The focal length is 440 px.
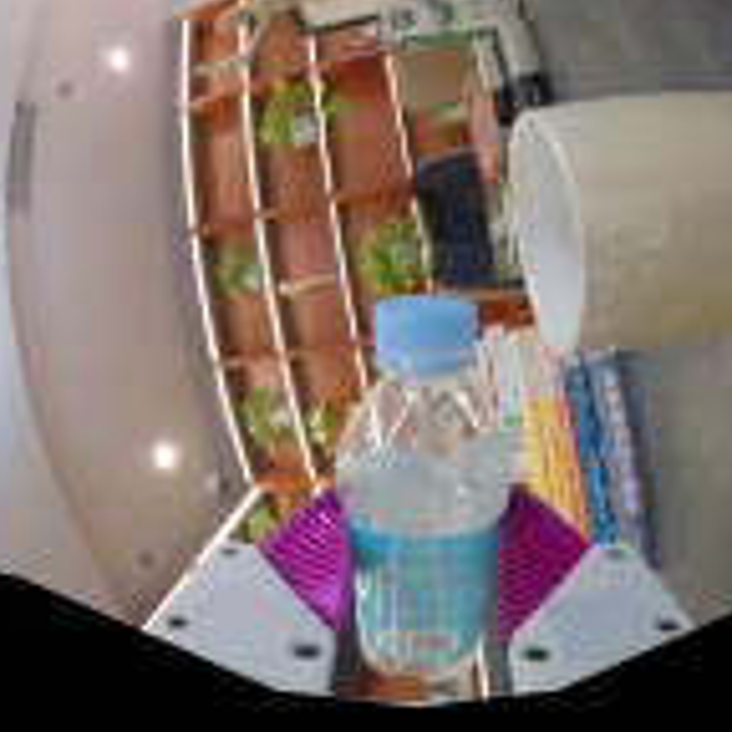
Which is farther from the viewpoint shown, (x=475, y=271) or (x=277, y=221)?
(x=277, y=221)

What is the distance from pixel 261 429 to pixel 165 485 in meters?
0.702

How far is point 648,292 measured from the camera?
9.2 centimetres

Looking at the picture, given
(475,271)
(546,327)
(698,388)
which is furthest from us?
(475,271)

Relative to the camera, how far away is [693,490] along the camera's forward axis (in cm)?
18.2

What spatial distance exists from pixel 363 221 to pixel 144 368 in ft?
4.818

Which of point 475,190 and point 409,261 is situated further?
point 409,261

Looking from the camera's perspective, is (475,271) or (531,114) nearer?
(531,114)

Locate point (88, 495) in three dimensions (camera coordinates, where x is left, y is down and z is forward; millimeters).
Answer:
(1278, 636, 1665)

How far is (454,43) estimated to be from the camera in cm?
37.5

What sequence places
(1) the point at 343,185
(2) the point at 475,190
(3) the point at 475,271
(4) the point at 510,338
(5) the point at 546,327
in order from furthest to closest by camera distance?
(1) the point at 343,185
(3) the point at 475,271
(2) the point at 475,190
(4) the point at 510,338
(5) the point at 546,327

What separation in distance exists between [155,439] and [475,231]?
200.3 cm

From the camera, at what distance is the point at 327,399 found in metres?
2.700

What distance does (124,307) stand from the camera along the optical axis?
2.061 m

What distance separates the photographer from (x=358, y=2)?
103.2 centimetres

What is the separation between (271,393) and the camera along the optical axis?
102.50 inches

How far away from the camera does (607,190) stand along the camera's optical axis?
0.276 feet

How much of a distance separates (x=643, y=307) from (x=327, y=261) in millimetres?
2488

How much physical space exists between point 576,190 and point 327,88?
270.9cm

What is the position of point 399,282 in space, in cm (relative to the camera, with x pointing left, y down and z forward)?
(-16.8, -43.2, 227.1)

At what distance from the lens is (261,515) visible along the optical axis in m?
2.365

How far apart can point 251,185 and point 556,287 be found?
8.433ft

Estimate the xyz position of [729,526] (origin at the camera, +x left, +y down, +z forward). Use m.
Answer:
(-0.164, 0.085, 0.144)
